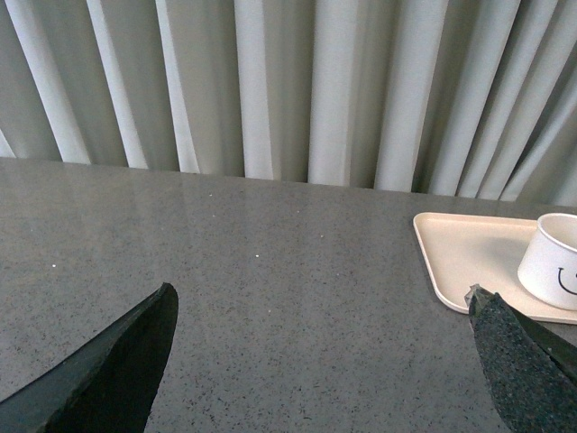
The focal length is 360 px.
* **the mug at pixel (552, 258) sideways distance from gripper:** 286 mm right.
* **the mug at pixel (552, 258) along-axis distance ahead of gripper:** 246 mm.
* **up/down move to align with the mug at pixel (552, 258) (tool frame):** 164 mm down.
